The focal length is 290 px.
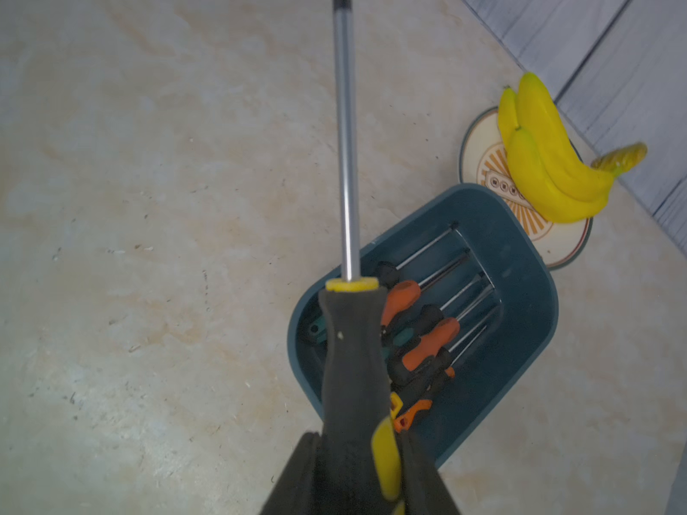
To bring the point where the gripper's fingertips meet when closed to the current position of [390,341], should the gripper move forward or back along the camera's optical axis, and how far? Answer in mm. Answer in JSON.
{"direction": "forward", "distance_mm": 168}

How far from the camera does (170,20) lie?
0.303 m

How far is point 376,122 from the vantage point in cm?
33.6

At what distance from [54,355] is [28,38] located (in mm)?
249

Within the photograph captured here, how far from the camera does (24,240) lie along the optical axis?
241mm

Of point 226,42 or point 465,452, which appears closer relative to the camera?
point 465,452

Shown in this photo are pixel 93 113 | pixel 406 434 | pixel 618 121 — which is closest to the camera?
pixel 406 434

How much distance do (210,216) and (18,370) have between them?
0.170m

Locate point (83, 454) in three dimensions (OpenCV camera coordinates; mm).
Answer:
(-194, 137, 220)

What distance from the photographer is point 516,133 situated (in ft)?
1.048

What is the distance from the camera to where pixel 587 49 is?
36.3cm

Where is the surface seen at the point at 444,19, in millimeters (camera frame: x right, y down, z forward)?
(136, -294, 392)

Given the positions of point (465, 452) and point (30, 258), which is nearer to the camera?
point (30, 258)

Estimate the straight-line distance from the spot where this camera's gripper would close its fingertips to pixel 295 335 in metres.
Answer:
0.126

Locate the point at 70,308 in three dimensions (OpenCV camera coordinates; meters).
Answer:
(-0.213, 0.038, 0.238)

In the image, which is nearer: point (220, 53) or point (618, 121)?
point (220, 53)

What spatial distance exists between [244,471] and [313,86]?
0.355 metres

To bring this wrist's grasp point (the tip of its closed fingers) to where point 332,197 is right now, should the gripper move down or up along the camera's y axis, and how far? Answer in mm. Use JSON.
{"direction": "up", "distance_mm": 113}

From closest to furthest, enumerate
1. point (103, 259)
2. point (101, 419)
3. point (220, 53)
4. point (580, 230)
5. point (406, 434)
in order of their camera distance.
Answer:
point (406, 434)
point (101, 419)
point (103, 259)
point (220, 53)
point (580, 230)

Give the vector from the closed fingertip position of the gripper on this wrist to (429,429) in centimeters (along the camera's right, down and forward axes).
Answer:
(6.8, 8.3, 14.6)

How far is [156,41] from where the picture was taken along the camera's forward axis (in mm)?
296

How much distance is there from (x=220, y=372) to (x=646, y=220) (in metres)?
0.613

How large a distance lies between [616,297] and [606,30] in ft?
1.030

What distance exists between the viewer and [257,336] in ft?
0.864

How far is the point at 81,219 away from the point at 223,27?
0.220 m

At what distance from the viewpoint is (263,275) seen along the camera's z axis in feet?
0.903

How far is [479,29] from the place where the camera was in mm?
404
